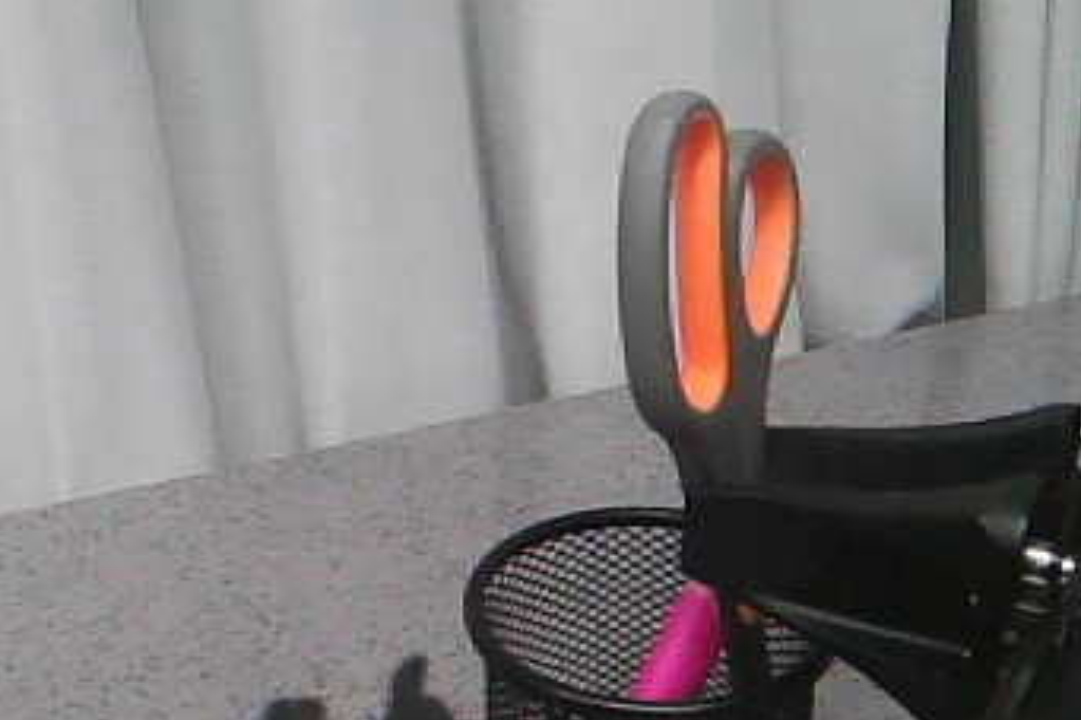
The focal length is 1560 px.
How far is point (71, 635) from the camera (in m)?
0.560
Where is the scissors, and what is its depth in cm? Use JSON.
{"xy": [702, 302], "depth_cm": 30.7}
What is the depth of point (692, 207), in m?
0.301
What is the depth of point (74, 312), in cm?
60.7
